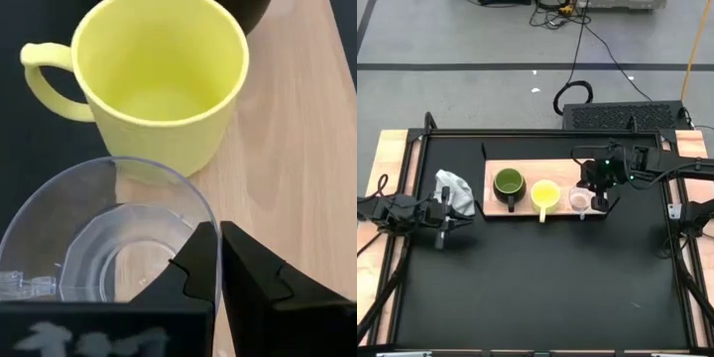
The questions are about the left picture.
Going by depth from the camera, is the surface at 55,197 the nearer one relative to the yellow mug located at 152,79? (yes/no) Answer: yes
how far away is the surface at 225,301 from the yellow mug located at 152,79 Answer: 17.9 centimetres
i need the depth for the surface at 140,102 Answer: 23.9 centimetres
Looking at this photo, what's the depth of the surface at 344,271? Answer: 21.5 centimetres
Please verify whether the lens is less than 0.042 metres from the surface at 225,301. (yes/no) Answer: no
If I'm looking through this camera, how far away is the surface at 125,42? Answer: 19.2 centimetres
